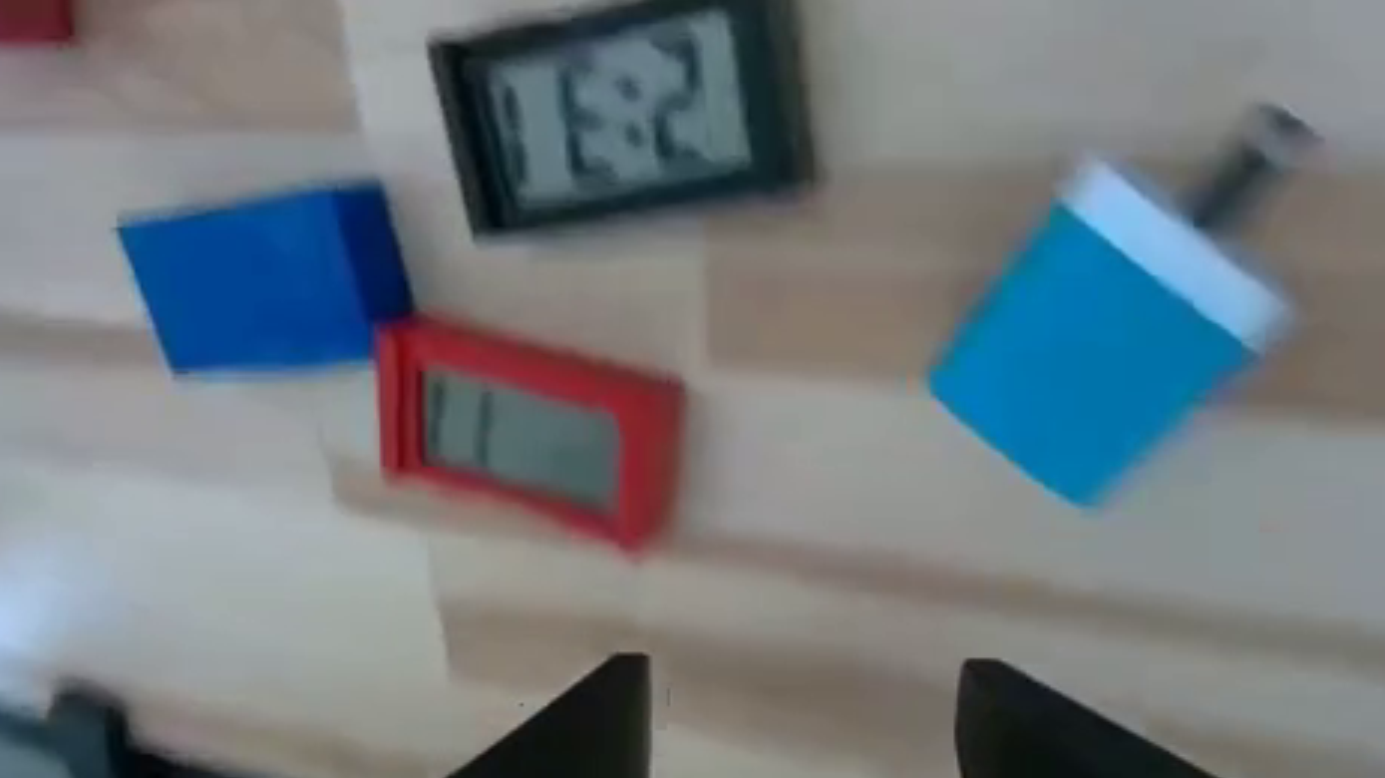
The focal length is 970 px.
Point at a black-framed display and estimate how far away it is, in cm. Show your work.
Pixel: (617, 115)
Edge pixels: (447, 134), (801, 79)
Size in pixels = sqrt((801 - 447)^2 + (134 - 79)^2) = 358 px
True size: about 6.2 cm
Distance from the camera = focal length * true size / size in pixels = 970 * 6.2 / 358 = 16.8 cm
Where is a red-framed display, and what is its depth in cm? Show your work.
Pixel: (527, 438)
Edge pixels: (377, 384), (676, 471)
Size in pixels = sqrt((676 - 377)^2 + (471 - 384)^2) = 311 px
True size: about 6.4 cm
Distance from the camera = focal length * true size / size in pixels = 970 * 6.4 / 311 = 20.0 cm
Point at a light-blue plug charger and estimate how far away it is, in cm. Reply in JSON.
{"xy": [1096, 309], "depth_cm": 13.0}
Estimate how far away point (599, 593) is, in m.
0.218
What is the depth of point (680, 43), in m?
0.148
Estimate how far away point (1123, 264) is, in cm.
12.7
